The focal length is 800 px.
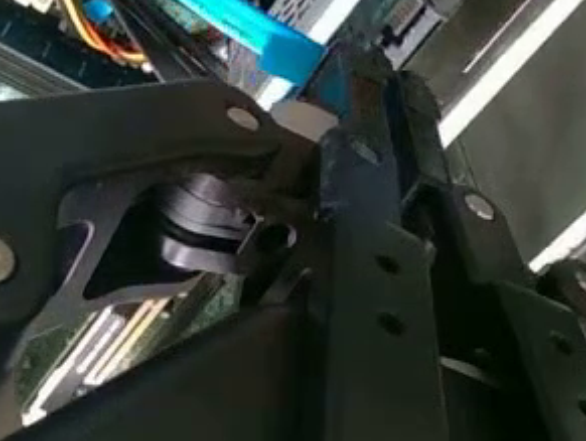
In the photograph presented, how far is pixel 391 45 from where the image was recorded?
0.179 metres

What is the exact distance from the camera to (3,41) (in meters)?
0.292

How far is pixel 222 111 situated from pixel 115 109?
1.7 centimetres

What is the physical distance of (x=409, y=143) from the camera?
0.135 m

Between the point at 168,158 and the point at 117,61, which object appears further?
the point at 117,61

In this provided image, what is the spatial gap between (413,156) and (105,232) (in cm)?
5.6

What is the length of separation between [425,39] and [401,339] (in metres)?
0.113

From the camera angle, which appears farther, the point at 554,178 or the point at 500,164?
the point at 500,164

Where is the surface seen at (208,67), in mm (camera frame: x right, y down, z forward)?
(-28, -51, 265)

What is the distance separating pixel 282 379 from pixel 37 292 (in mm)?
25

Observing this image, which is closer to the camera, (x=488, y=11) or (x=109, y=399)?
(x=109, y=399)

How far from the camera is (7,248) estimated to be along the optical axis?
2.93 inches

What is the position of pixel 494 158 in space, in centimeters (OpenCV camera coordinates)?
(7.2, -2.2, 28.3)

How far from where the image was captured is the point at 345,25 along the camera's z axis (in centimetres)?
18.9

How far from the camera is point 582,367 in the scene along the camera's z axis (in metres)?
0.091

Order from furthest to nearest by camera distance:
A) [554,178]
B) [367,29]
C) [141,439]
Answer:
[554,178], [367,29], [141,439]

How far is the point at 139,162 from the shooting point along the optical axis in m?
0.094

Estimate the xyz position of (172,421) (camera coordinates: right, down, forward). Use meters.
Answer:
(-0.010, 0.017, 0.071)

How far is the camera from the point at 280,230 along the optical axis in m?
0.110

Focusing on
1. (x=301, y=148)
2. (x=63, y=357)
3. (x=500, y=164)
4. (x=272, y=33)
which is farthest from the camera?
(x=63, y=357)

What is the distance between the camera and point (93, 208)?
92 millimetres

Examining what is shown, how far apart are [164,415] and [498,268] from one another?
0.193ft

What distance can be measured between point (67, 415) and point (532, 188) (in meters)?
0.213
